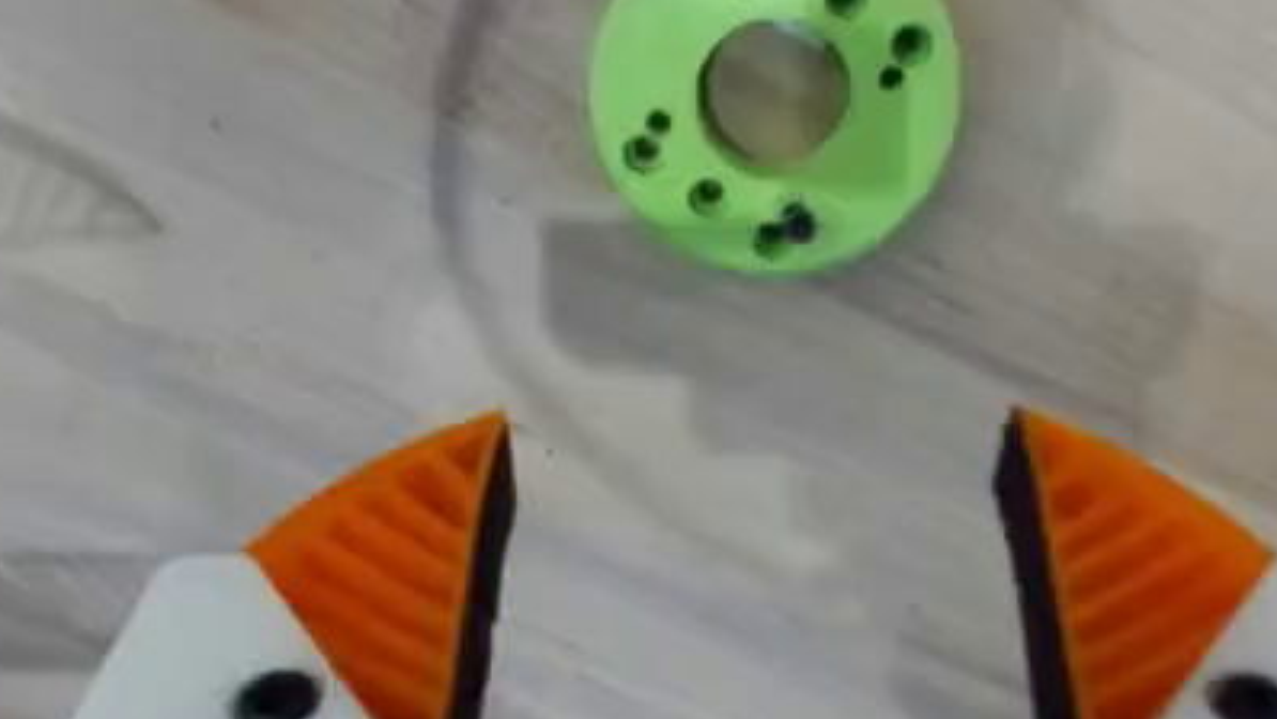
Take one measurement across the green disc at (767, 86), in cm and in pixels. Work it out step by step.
Real size ≈ 8.7 cm
Opposite edges: (591, 86), (957, 86)
Size in the image = 957 - 591 = 366 px
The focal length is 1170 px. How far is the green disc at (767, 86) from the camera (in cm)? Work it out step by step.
Depth = focal length · real size / size in the image = 1170 · 8.7 / 366 = 27.8 cm
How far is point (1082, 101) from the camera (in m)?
0.299
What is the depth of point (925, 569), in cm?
35.5
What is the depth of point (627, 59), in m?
0.277
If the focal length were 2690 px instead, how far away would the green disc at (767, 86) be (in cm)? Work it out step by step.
Depth = focal length · real size / size in the image = 2690 · 8.7 / 366 = 63.9 cm
